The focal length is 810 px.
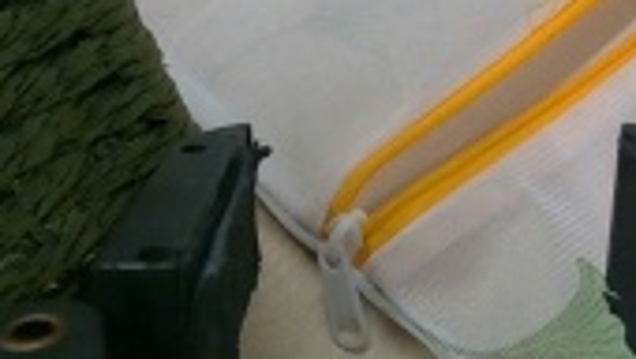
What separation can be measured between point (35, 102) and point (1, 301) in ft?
0.12

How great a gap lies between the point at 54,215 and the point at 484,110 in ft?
0.34

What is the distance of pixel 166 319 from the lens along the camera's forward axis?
0.07 m

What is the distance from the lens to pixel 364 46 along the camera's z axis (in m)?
0.21

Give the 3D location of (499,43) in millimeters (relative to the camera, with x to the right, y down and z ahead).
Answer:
(46, -35, 202)

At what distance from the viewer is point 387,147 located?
19.0 centimetres

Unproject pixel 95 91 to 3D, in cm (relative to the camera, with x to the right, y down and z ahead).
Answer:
(-3.2, -1.3, 12.1)

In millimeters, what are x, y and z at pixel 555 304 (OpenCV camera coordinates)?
(49, 26, 167)

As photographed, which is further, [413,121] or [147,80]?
[413,121]

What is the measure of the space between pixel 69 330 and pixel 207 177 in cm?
2.5

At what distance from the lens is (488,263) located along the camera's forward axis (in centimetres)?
17.3

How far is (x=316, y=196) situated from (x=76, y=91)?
7.9 cm

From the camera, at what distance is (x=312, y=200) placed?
0.612 ft

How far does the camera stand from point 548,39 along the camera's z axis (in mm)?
200

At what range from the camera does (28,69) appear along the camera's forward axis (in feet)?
0.36

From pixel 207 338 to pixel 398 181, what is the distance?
4.46 inches

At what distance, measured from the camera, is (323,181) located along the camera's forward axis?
18.8 cm

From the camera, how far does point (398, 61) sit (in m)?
0.20
